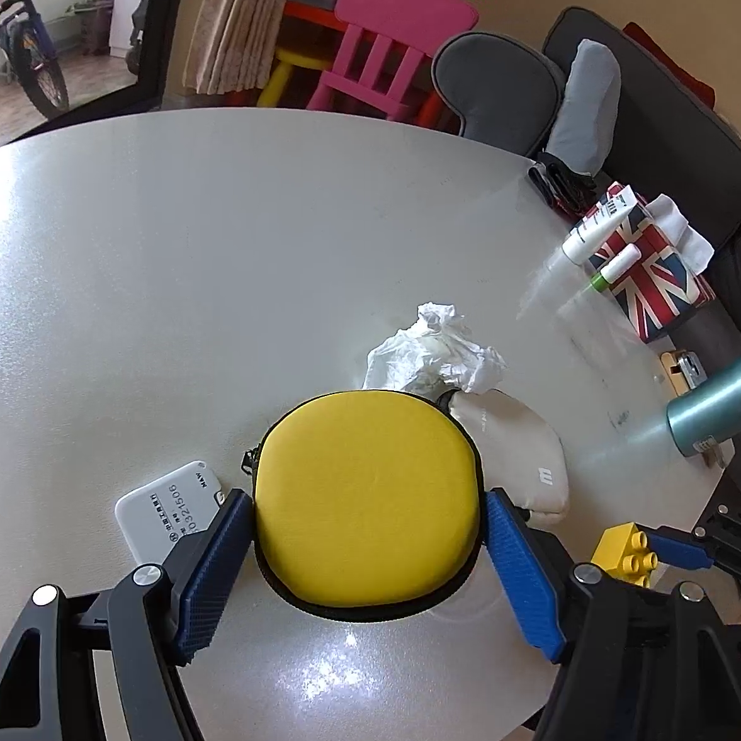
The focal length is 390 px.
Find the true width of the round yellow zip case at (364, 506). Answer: ~70mm.
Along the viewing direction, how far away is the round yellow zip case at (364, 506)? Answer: ~109mm.
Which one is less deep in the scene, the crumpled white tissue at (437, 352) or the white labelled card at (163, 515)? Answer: The white labelled card.
